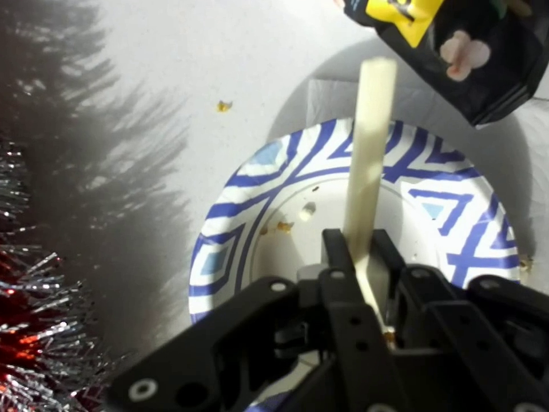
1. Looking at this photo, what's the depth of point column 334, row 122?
0.177 meters
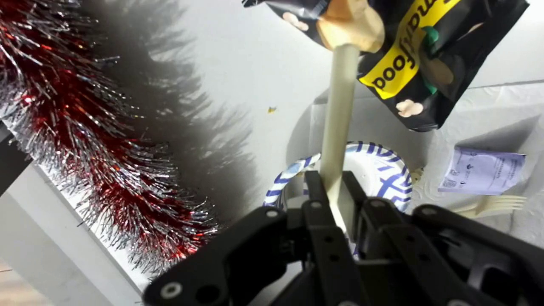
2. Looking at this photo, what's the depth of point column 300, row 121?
0.283 meters
